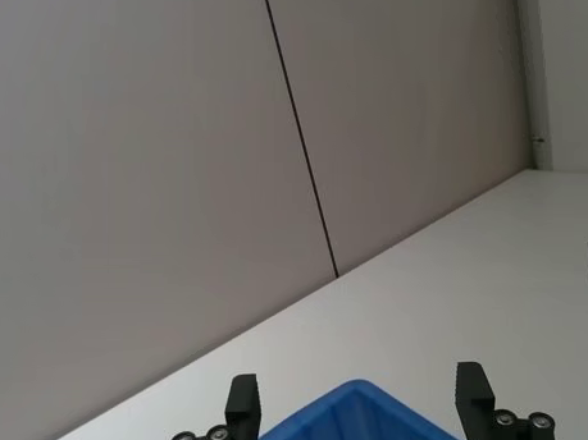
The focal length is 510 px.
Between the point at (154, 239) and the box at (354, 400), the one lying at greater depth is the point at (154, 239).
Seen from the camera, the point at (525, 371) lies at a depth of 38.9 cm.
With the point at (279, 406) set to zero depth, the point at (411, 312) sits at 8.4 cm.
